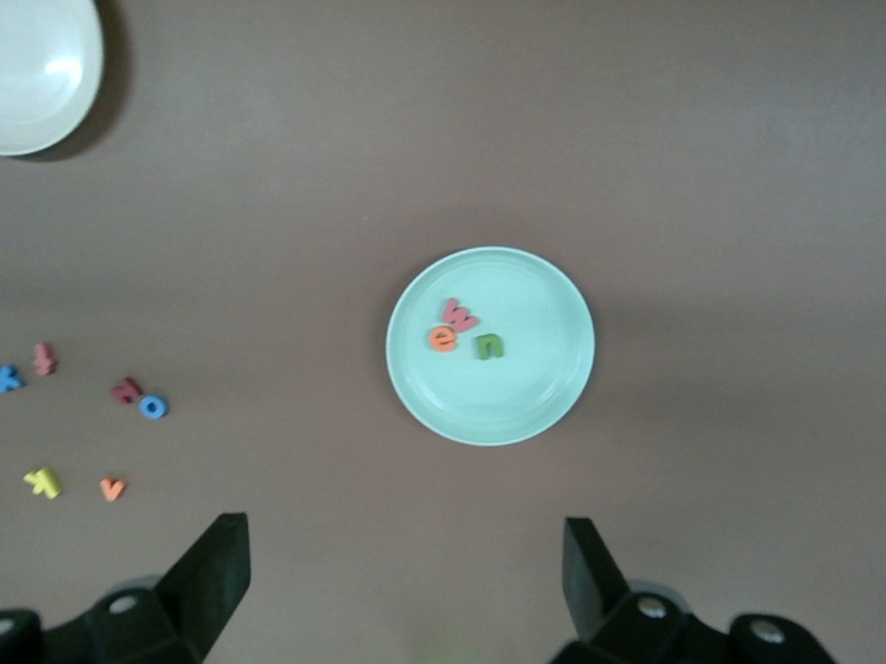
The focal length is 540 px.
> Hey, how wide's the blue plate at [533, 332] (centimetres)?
About 19.8 cm across.
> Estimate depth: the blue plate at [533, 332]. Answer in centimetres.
52.6 cm from the camera.
